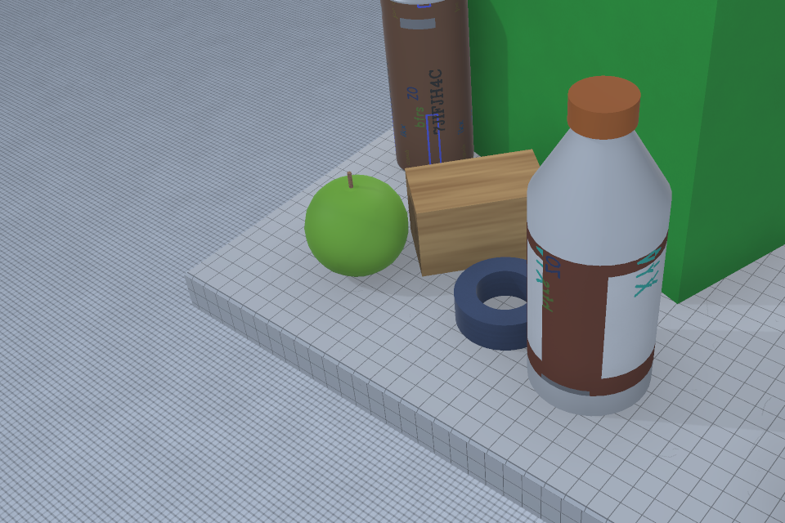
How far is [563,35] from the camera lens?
21.71 inches

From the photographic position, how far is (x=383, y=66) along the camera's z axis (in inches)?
86.03

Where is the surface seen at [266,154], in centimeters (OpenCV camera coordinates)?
(-24.5, -21.0, 196.2)

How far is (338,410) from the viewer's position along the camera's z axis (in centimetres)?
143.9

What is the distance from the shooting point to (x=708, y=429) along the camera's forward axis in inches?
19.43

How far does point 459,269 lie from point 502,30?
14.5 centimetres

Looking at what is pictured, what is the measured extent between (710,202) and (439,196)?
5.88 inches

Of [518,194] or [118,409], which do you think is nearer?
[518,194]

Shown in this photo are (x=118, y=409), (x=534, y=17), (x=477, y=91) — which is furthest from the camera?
(x=118, y=409)

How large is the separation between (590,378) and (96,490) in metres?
1.04

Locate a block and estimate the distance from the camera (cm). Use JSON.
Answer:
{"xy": [469, 210], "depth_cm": 57.2}

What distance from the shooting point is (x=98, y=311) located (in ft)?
5.41

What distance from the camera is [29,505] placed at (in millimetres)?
1358

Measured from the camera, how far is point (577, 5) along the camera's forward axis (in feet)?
1.74

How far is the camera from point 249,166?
1.94m

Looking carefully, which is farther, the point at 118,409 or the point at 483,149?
the point at 118,409

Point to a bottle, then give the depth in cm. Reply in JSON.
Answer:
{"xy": [595, 256], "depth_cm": 43.9}

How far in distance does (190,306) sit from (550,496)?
1230 millimetres

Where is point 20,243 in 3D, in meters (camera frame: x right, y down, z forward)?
(-0.670, -0.033, 1.811)
